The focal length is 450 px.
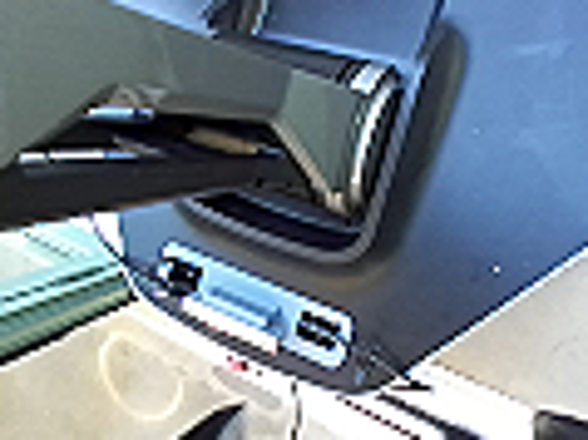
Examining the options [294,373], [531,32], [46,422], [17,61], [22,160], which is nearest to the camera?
[17,61]

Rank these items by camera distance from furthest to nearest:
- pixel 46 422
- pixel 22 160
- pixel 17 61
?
pixel 46 422, pixel 22 160, pixel 17 61

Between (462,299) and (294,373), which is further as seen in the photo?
(294,373)

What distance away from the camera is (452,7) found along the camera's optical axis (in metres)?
0.356

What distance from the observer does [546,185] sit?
0.337m

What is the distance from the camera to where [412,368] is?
38.7cm

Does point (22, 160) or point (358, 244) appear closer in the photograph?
point (22, 160)

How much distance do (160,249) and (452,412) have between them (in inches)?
19.64

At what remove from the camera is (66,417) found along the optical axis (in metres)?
1.211

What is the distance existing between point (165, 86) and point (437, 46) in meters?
0.276

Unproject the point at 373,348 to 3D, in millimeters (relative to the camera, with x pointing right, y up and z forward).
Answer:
(71, -116, 398)

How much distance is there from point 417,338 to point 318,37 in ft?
0.982

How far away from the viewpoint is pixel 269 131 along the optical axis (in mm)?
271

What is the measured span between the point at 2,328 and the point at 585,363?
2.778ft

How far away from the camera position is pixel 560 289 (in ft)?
1.865

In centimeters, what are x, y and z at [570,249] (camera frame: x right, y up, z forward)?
(21.7, -2.3, 33.3)

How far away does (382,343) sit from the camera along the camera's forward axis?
1.294 feet

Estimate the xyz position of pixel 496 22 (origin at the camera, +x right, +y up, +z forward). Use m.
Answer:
(0.163, 0.160, 0.344)

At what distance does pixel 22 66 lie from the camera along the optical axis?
0.118 meters

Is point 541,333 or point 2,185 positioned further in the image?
point 541,333

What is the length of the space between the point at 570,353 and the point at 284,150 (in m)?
0.532

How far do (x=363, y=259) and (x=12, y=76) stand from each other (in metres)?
0.315

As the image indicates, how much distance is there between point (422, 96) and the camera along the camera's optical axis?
0.367 m
